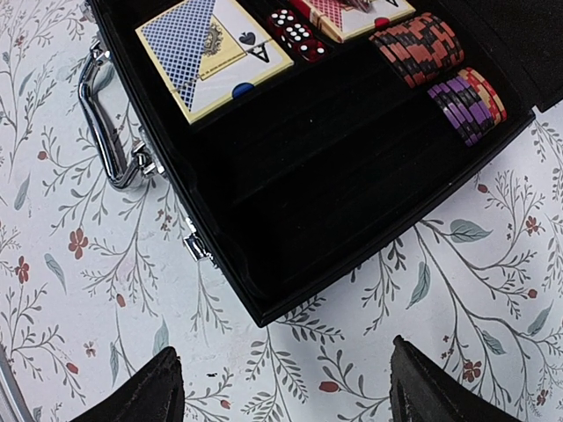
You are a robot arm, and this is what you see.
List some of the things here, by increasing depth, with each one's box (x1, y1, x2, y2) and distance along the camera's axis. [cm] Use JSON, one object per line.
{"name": "purple poker chip", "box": [435, 84, 483, 143], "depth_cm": 12.8}
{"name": "purple poker chip", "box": [428, 86, 473, 147], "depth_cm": 12.8}
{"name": "purple poker chip", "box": [434, 84, 479, 145], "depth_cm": 13.0}
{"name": "red poker chip", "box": [384, 33, 427, 85], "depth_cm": 13.1}
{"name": "purple poker chip", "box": [447, 79, 486, 127], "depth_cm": 13.1}
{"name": "purple poker chip", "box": [452, 76, 495, 132], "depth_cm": 13.2}
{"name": "red poker chip", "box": [423, 18, 457, 70], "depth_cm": 13.3}
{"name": "red poker chip", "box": [370, 34, 417, 89], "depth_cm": 13.3}
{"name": "red poker chip", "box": [389, 33, 438, 82], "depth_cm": 13.3}
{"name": "red poker chip", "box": [407, 18, 448, 72], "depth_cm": 13.5}
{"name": "red poker chip", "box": [399, 20, 446, 75], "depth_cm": 13.6}
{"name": "red poker chip", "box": [422, 12, 464, 65], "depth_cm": 13.9}
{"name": "black poker case", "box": [86, 0, 563, 326], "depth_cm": 14.9}
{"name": "playing card deck", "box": [136, 0, 293, 123], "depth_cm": 15.0}
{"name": "playing card deck", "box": [290, 0, 415, 43], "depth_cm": 15.2}

